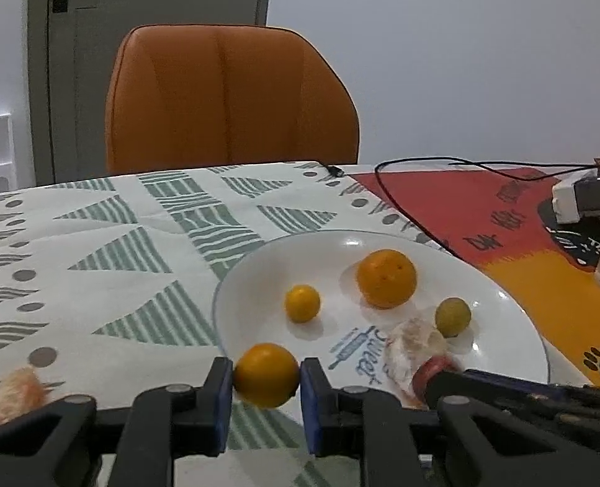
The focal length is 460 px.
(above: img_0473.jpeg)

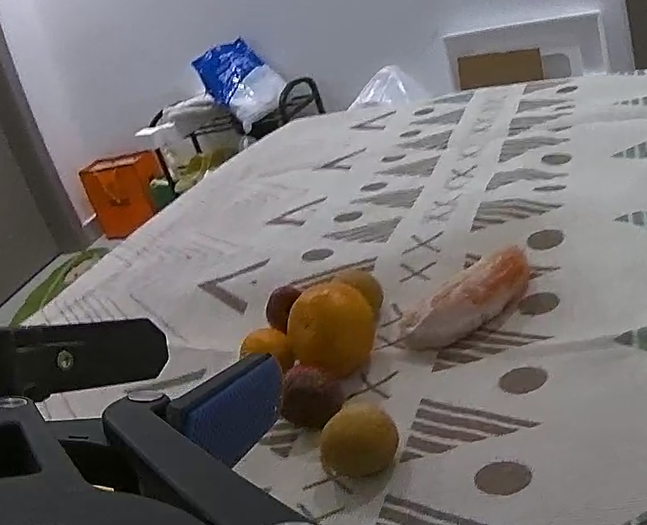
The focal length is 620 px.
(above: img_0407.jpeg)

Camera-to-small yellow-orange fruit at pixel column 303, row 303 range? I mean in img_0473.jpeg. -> around 29.2 centimetres
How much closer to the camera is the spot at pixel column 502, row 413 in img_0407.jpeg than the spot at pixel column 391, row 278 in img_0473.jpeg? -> 9.6 centimetres
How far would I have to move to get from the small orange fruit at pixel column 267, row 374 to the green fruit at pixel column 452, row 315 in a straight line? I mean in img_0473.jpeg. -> around 19.9 centimetres
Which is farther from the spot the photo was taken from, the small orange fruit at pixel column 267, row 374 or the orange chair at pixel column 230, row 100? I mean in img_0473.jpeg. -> the orange chair
